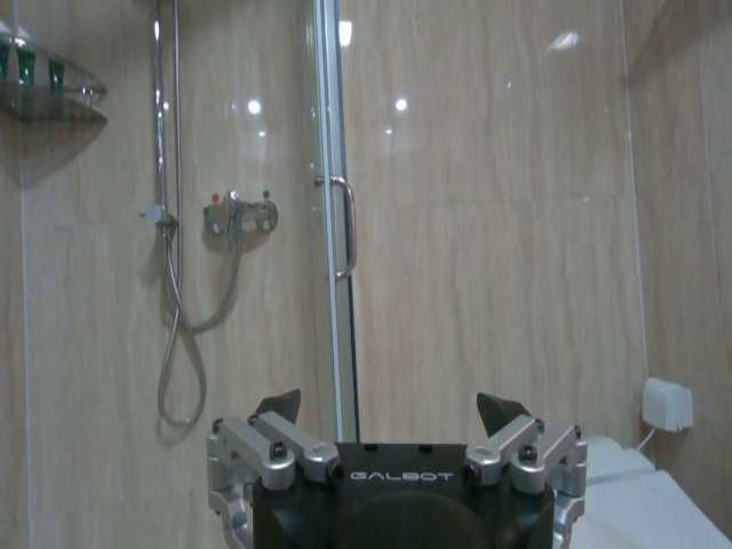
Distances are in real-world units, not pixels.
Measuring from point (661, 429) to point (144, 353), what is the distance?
5.276 feet

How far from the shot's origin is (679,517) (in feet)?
2.749

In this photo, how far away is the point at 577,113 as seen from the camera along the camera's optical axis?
1.314m

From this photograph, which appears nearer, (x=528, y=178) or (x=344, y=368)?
(x=344, y=368)

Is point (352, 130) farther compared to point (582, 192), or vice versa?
point (582, 192)

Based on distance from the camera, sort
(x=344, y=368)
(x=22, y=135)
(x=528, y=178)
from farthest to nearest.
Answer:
1. (x=528, y=178)
2. (x=22, y=135)
3. (x=344, y=368)

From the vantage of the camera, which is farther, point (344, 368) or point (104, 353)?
point (104, 353)

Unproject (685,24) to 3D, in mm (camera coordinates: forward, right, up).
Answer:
(1145, 957, 578)

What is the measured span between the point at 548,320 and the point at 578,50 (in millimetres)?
733

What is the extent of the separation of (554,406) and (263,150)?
111.0 cm

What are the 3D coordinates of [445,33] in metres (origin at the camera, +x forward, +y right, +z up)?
(1.236, 0.241, 0.605)

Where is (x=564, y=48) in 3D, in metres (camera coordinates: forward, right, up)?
(1.314, 0.677, 0.604)

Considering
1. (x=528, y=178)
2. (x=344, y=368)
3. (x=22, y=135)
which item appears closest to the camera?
(x=344, y=368)

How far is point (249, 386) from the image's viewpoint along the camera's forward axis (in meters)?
1.055

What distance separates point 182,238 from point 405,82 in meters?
0.770

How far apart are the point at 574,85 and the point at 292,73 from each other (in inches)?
38.56

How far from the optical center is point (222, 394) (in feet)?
3.412

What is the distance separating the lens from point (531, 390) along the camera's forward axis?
1212mm

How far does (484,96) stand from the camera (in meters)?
1.254

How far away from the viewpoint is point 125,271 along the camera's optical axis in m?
1.016

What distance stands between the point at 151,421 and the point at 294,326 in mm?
424

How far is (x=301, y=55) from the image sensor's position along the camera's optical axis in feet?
3.641

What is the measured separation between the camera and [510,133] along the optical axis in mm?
1265
